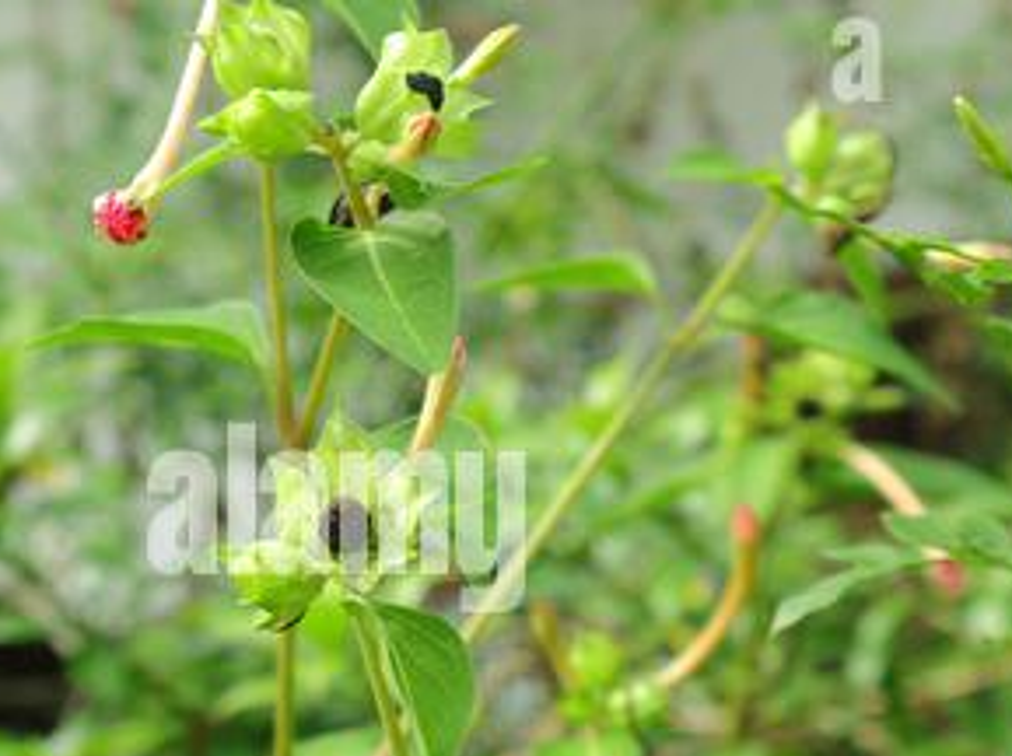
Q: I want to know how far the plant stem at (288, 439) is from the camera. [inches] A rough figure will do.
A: 17in
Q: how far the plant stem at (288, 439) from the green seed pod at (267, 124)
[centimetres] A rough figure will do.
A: 6cm
